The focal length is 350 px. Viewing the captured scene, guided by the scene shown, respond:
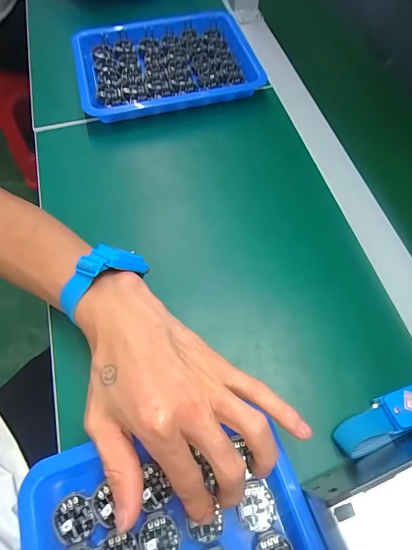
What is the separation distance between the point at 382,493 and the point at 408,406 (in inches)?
3.85

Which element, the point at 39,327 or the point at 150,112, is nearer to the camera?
the point at 150,112

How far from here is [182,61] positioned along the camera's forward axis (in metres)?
0.456

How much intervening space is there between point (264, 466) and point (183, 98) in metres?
0.372

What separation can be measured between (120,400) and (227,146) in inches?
12.04

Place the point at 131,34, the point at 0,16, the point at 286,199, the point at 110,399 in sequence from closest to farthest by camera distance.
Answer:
the point at 110,399 → the point at 286,199 → the point at 131,34 → the point at 0,16

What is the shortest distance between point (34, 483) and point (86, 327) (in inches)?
4.08

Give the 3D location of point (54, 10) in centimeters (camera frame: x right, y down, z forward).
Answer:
(-25.5, -44.7, 59.0)

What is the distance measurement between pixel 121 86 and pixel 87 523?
0.448 meters

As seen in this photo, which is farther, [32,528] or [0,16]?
[0,16]

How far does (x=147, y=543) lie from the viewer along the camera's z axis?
0.227 m

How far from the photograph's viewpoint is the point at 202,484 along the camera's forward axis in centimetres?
21.3

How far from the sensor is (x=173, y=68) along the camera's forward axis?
0.443 meters

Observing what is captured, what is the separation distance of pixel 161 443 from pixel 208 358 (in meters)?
0.059

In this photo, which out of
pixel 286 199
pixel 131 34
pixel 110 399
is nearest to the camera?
pixel 110 399

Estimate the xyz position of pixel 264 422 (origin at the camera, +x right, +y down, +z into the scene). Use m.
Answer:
(0.034, 0.084, 0.203)

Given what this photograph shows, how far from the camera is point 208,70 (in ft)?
1.442

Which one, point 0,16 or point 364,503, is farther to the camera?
point 0,16

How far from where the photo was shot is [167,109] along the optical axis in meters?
0.417

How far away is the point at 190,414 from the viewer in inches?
7.94

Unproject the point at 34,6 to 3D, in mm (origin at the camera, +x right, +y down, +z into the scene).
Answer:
(-309, -483, 630)

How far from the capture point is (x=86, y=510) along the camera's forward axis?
23.6 centimetres

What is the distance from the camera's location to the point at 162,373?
212 millimetres
